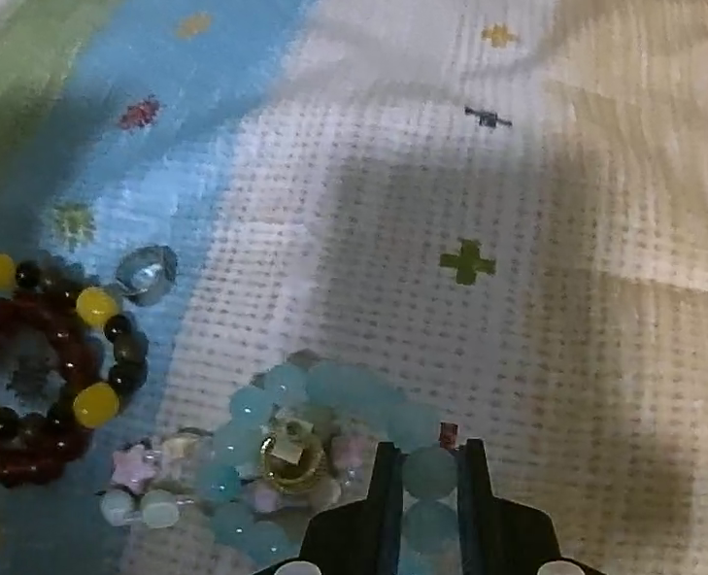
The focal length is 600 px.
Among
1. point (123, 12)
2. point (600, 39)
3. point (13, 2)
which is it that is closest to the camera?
point (600, 39)

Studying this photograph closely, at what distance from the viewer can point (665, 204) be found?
17.5cm

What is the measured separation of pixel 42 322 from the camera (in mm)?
188

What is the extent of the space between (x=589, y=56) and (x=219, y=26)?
0.162 metres

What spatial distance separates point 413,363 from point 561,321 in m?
0.044

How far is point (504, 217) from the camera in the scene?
0.589ft

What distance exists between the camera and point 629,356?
155mm

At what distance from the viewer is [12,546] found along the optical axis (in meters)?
0.156

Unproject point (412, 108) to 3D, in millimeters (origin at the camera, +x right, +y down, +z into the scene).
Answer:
(19, -64, 205)

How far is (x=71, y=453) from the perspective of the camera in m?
0.165

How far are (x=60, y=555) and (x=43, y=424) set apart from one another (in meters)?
0.041

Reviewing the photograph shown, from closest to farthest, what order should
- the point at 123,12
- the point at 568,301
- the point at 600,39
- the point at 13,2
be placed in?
the point at 568,301 → the point at 600,39 → the point at 123,12 → the point at 13,2

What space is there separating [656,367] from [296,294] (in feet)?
0.352

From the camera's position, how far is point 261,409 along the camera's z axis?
0.162 m

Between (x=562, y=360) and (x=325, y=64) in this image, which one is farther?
(x=325, y=64)

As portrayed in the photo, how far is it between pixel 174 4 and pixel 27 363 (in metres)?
0.185

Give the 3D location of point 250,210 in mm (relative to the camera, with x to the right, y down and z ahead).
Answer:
(-35, -26, 196)

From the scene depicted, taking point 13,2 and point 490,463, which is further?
point 13,2

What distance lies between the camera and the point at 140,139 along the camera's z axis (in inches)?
8.76

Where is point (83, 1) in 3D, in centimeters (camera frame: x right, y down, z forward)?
(-15.7, -16.0, 28.5)

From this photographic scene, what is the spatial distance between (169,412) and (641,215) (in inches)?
6.21

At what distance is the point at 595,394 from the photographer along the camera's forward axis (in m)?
0.152
